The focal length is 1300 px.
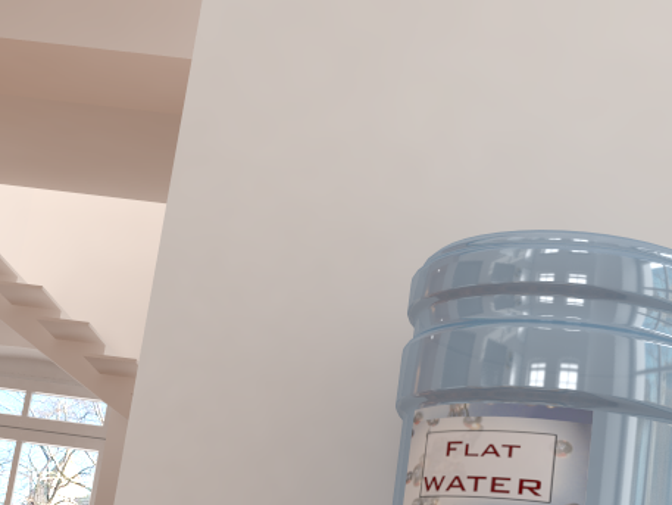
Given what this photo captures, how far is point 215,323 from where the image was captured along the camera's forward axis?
1.78 meters

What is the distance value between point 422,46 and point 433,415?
2.31 ft

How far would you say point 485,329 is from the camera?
4.38 ft

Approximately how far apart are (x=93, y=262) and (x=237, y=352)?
22.9 feet

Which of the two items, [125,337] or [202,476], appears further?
[125,337]

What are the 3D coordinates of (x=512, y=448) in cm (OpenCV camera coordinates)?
(18, 20, 129)

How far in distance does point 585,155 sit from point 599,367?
1.99 ft

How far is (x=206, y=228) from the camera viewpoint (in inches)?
71.6

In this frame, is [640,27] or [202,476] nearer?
[202,476]

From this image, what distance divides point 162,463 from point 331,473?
22 cm

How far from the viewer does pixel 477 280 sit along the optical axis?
136 cm

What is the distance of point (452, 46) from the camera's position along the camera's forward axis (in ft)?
6.20

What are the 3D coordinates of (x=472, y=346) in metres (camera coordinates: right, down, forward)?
(0.14, 0.10, 1.34)

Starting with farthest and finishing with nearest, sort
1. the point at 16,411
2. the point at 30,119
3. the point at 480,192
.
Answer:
1. the point at 16,411
2. the point at 30,119
3. the point at 480,192

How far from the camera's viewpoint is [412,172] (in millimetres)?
1834

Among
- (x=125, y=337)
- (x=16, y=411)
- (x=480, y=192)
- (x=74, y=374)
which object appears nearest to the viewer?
(x=480, y=192)

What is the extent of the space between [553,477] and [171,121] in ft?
16.8

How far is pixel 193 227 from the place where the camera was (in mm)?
1820

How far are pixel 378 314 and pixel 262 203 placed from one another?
0.23m

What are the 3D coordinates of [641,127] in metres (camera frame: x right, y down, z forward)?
(0.43, -0.17, 1.84)

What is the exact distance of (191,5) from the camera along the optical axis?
4683mm

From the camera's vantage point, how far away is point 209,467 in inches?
67.5

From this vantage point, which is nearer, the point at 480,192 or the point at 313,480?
the point at 313,480
